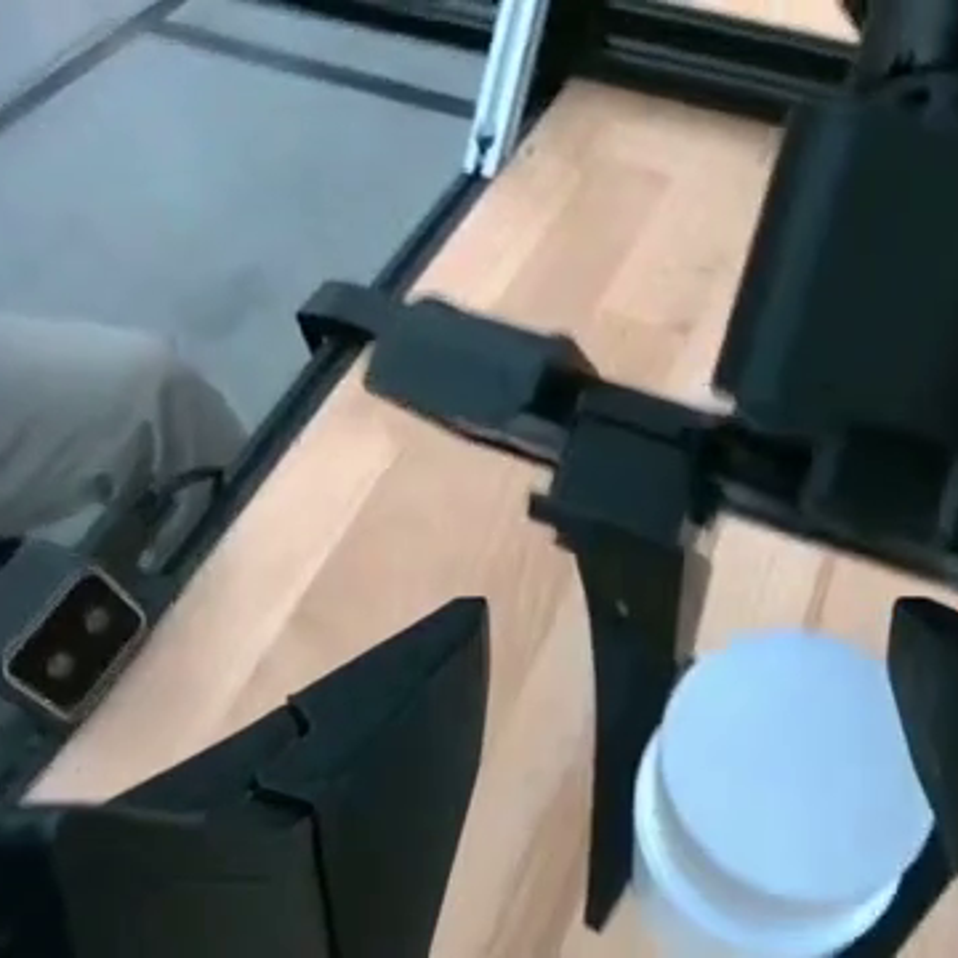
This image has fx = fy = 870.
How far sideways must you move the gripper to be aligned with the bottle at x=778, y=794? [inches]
right by 0.4 inches

